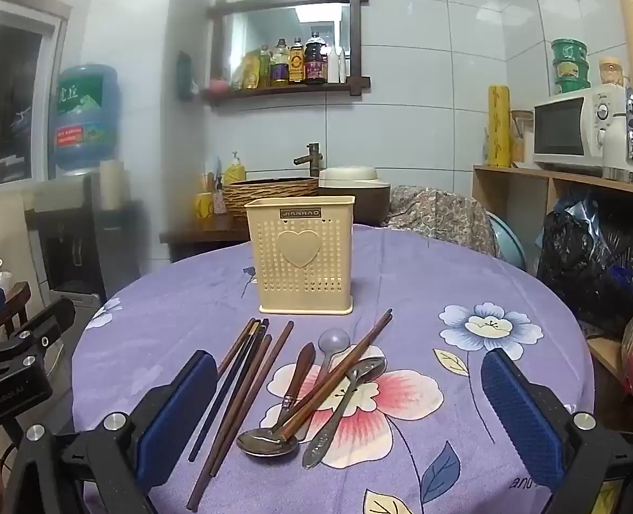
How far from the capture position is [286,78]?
4.198ft

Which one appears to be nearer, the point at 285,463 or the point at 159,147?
the point at 285,463

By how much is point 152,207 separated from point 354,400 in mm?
1143

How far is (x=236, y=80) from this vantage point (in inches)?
50.82

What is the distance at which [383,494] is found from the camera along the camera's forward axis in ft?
0.58

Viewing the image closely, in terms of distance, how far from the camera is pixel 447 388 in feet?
0.92

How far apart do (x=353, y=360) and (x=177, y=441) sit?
275 millimetres

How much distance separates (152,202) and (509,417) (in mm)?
1299

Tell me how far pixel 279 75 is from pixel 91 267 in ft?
3.53

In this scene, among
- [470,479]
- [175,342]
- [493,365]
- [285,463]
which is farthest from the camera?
[175,342]

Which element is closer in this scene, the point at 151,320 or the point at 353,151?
the point at 151,320

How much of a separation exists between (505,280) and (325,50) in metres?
1.22

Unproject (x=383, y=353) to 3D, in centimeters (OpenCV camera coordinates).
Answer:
(7.3, 10.8, 35.1)

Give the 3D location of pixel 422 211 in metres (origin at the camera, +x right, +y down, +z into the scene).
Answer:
(0.337, -0.147, 1.007)

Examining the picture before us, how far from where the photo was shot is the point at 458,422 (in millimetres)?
233

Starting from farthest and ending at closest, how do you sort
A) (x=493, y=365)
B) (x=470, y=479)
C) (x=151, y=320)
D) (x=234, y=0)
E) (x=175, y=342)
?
(x=234, y=0) > (x=151, y=320) > (x=175, y=342) > (x=470, y=479) > (x=493, y=365)

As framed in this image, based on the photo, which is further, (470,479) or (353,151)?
(353,151)

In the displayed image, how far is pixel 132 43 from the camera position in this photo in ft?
3.16

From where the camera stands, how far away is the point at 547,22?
82.3cm

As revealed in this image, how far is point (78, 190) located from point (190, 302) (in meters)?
0.75

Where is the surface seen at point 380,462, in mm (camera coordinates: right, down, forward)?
(44, 153, 206)

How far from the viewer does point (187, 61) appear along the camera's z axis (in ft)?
3.71

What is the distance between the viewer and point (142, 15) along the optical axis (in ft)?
3.04
